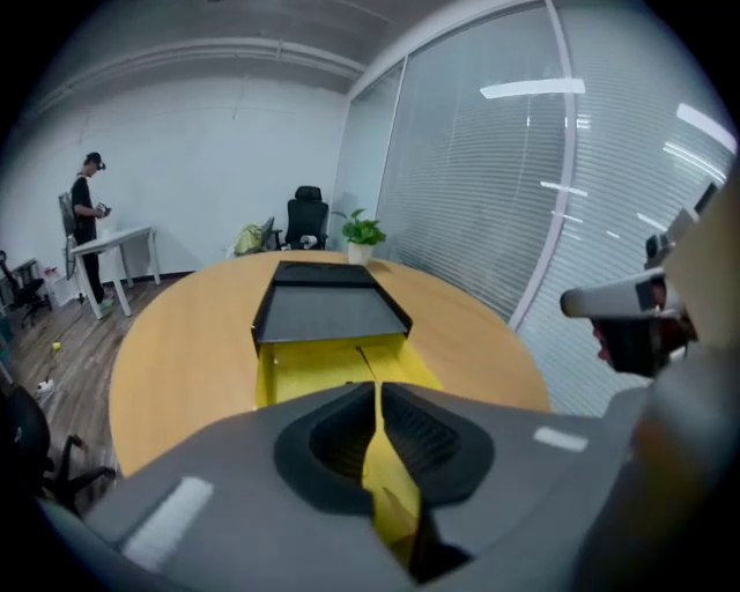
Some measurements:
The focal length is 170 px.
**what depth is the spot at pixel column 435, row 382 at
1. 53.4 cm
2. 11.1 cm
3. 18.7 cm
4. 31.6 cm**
3.

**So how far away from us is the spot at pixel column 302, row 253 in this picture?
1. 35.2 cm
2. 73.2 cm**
2.

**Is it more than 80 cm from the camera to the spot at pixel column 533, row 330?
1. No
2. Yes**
1.

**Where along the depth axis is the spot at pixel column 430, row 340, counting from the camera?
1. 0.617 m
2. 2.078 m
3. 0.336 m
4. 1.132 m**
3.

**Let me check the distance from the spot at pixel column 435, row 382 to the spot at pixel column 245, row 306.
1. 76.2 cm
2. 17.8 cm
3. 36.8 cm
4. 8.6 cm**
3.

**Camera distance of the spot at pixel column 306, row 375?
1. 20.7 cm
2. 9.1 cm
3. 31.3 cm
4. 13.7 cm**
1.

